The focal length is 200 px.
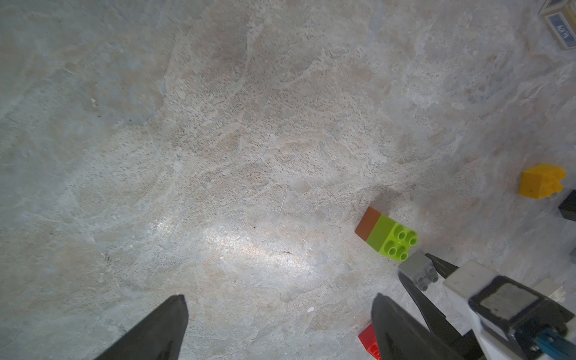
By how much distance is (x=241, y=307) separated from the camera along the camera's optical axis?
0.21m

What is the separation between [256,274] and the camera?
20.2 cm

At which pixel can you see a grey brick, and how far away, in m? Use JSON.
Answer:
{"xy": [418, 271], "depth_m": 0.230}

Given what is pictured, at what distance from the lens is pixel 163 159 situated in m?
0.15

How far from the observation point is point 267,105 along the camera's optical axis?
15.9cm

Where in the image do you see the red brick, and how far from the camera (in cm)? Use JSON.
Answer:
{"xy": [369, 343], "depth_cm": 25.8}

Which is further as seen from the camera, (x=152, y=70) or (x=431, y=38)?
(x=431, y=38)

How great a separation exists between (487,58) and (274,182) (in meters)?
0.23

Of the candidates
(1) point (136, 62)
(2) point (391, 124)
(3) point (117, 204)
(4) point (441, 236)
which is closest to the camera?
(1) point (136, 62)

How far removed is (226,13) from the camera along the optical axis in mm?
136

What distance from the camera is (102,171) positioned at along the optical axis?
0.14 metres

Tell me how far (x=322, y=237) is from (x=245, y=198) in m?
0.09

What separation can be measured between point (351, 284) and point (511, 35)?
28.1 cm

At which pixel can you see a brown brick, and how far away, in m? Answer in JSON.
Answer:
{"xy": [368, 222], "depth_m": 0.204}

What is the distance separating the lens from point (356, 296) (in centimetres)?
24.4

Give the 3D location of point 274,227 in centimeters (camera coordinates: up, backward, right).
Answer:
(-3.4, -19.1, -0.5)

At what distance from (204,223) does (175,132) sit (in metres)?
0.07

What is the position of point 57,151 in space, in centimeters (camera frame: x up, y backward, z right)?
(2.5, -13.6, -15.0)

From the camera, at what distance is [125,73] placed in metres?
0.13

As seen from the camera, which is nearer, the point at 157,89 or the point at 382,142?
the point at 157,89
